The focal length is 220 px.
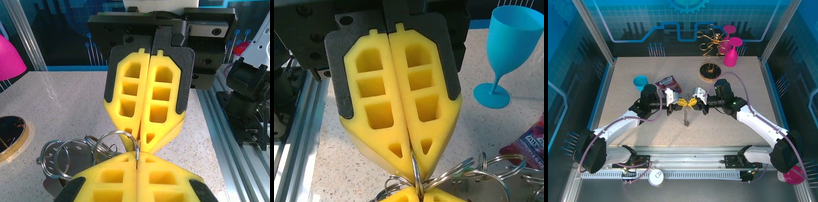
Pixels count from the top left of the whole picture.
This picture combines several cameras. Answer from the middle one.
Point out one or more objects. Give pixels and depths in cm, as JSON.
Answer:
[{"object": "blue plastic goblet", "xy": [512, 40], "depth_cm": 32.9}]

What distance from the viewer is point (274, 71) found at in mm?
399

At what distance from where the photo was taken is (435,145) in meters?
0.089

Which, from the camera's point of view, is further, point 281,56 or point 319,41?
point 281,56

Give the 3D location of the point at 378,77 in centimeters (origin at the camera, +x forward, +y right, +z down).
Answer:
(9.2, -1.2, -0.9)

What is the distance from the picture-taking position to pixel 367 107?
0.293ft

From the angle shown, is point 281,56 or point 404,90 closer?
point 404,90

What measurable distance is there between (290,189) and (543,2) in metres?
0.831

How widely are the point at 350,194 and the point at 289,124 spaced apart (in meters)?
0.182

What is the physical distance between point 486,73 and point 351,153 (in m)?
0.343

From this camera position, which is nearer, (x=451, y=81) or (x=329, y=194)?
(x=451, y=81)

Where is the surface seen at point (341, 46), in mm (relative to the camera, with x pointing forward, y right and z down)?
(96, -28, -22)

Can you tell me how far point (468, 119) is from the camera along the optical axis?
0.415m

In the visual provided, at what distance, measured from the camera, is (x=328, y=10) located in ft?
0.346

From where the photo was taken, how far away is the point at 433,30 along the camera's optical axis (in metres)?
0.102

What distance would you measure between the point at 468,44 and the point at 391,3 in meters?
0.534

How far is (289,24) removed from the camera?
106 mm

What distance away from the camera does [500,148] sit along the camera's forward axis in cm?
36.8
